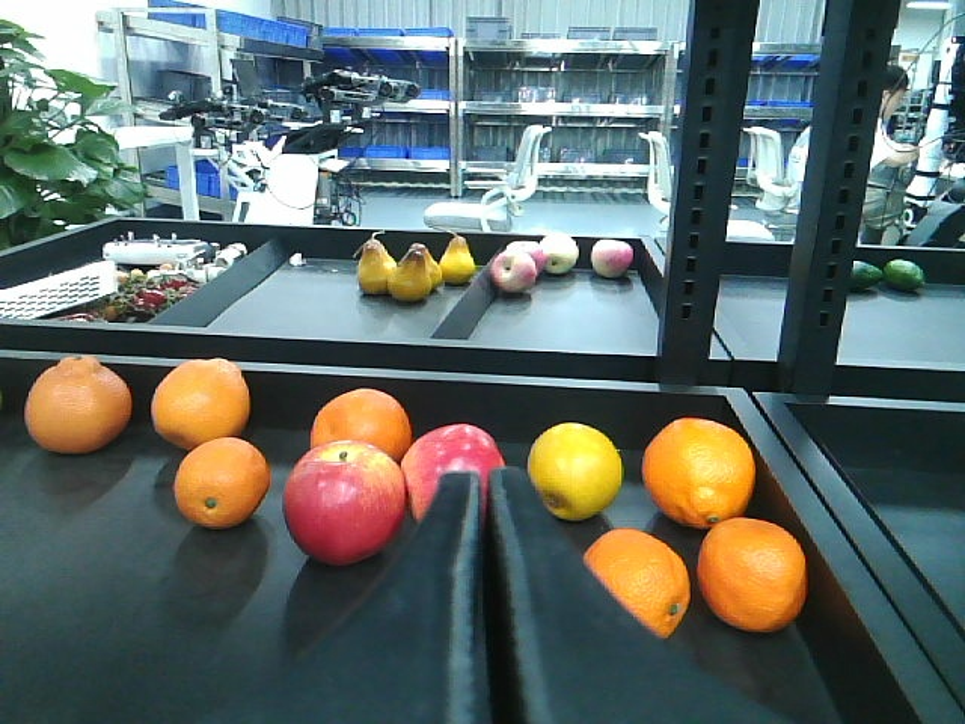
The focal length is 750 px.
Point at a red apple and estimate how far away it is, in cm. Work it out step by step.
Location: (343, 504)
Opposite edges: (344, 441), (344, 564)
Size in pixels = 564 − 441 = 123 px
Physical size ≈ 9.5 cm
Depth = focal length × physical size ÷ size in pixels = 750 × 9.5 ÷ 123 = 57.9 cm
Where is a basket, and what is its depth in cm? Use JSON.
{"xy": [82, 285], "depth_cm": 120.4}
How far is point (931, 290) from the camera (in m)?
1.458
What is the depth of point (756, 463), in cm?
65.2
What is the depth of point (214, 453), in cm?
63.0
